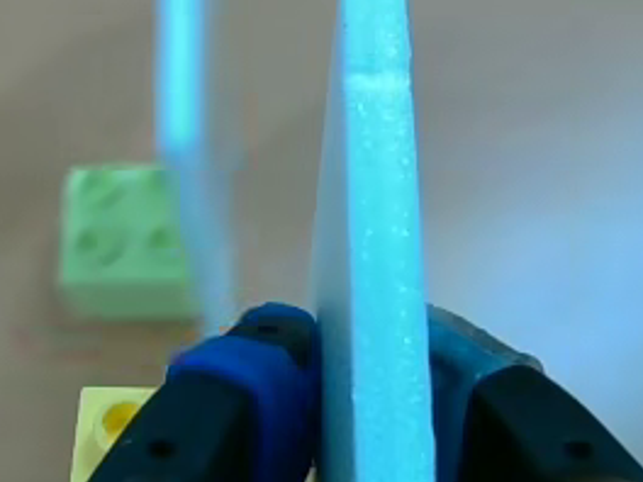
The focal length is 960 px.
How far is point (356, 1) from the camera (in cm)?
10.3
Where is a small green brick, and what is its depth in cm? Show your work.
Position in the image: (120, 244)
Opposite edges: (127, 166), (127, 317)
Apparent size = 317 − 166 = 151 px
True size ≈ 3.4 cm
Depth = focal length × true size ÷ apparent size = 960 × 3.4 ÷ 151 = 21.6 cm
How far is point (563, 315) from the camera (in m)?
0.229
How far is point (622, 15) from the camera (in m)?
0.274
